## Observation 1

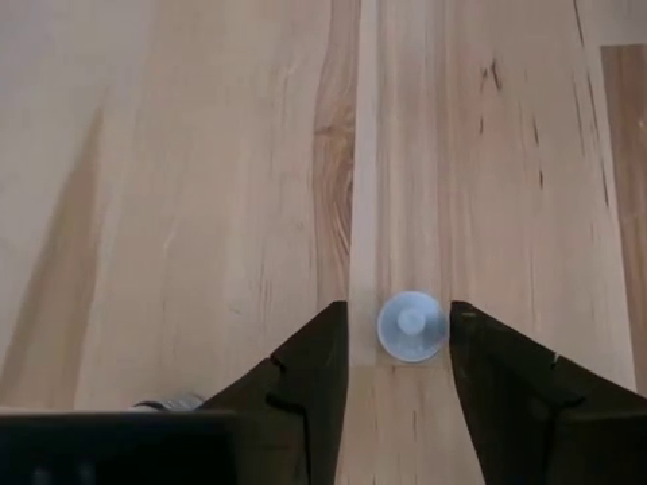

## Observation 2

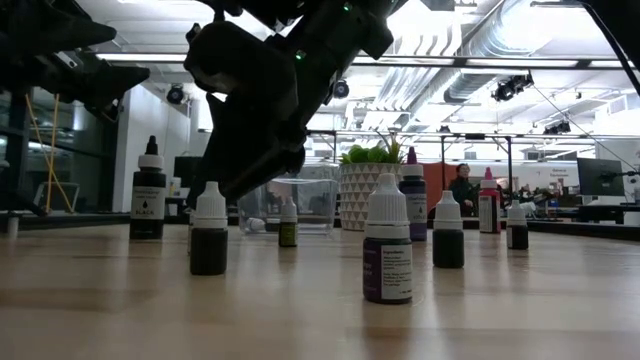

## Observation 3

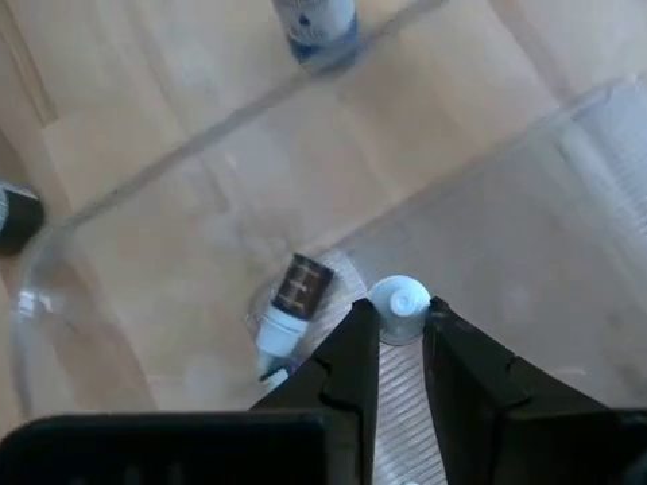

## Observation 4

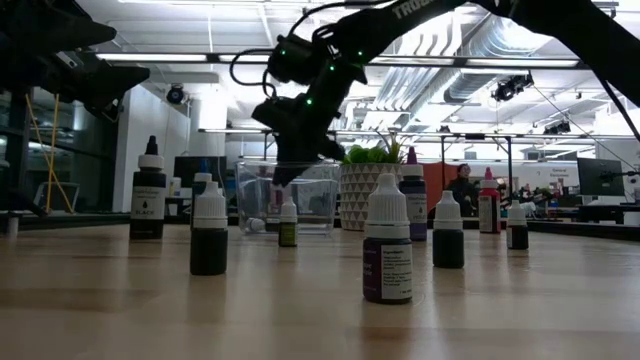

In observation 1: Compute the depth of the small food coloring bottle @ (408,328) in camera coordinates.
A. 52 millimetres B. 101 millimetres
B

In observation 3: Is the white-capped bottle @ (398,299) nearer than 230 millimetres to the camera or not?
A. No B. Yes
B

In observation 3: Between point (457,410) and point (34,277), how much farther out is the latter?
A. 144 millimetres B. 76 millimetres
A

